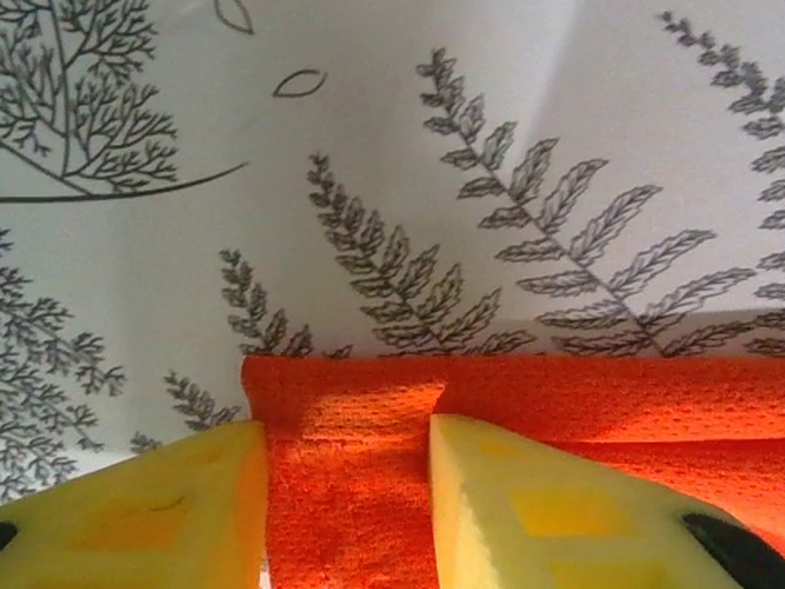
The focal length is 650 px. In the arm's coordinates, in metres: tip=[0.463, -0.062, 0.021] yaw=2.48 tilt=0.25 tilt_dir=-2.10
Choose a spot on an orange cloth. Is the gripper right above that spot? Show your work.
Orange cloth: pixel (757, 437)
Where the gripper would land: (348, 450)
Gap right in the picture ~ 0.055 m
Gap up in the picture ~ 0.004 m
Picture right, in the arm's axes = (cos(yaw), sin(yaw)) = (cos(2.48), sin(2.48)) = (-0.789, 0.614)
Picture up, in the arm's axes = (-sin(yaw), cos(yaw)) = (-0.614, -0.789)
Move = gap right * picture right + gap up * picture up = 0.055 * (-0.789, 0.614) + 0.004 * (-0.614, -0.789) = (-0.046, 0.031) m
New position = tip + move = (0.463, -0.062) + (-0.046, 0.031) = (0.417, -0.031) m
Distance to move = sqrt((-0.046)**2 + 0.031**2) = 0.055 m
Lined up (within 0.02 m)? 0.055 >= 0.02, so no
